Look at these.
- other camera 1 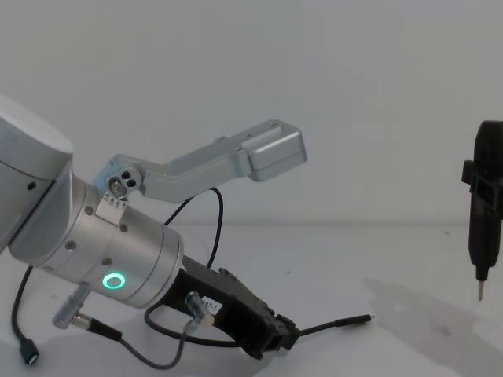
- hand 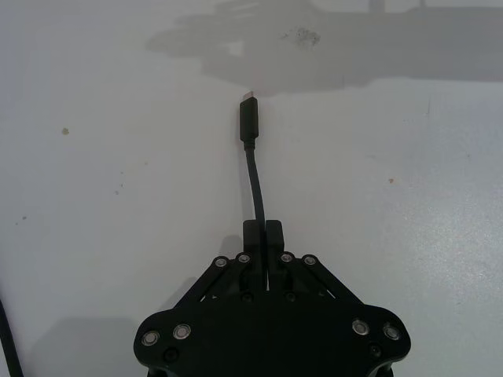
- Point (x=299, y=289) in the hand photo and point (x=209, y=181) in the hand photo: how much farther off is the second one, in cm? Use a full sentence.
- Along the optical axis, point (x=209, y=181) in the hand photo is offset behind point (x=299, y=289) in the hand photo by 6.1 cm.
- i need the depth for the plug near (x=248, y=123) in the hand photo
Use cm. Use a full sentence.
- From the lens, the plug near (x=248, y=123) in the hand photo is about 19.6 cm away.
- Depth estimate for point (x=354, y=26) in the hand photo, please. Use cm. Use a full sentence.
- The range from the camera to point (x=354, y=26) in the hand photo is 22.8 cm.
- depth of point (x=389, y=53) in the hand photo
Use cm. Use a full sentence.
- Along the camera's viewing axis, point (x=389, y=53) in the hand photo is 21.7 cm out.
